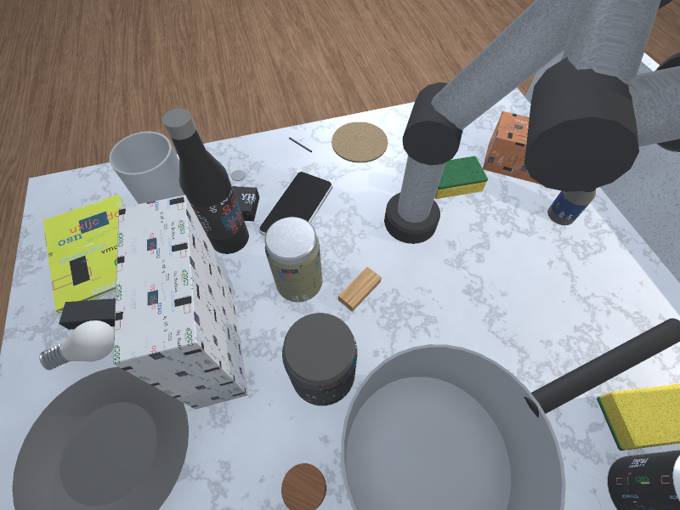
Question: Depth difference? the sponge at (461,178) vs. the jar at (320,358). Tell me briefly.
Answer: About 23.5 centimeters.

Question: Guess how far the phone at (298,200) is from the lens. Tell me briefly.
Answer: 64.0 centimeters.

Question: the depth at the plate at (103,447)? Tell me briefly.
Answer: The depth is 45.5 centimeters.

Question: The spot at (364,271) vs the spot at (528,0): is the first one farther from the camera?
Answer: no

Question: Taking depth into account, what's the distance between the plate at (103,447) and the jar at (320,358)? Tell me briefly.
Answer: Just about 28.9 centimeters.

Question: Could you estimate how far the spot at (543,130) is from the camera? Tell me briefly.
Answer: The spot at (543,130) sits about 24.7 centimeters away.

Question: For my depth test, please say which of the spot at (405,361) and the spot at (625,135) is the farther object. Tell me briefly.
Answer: It's the spot at (405,361).

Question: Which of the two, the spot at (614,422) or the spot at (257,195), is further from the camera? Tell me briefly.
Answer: The spot at (257,195) is more distant.

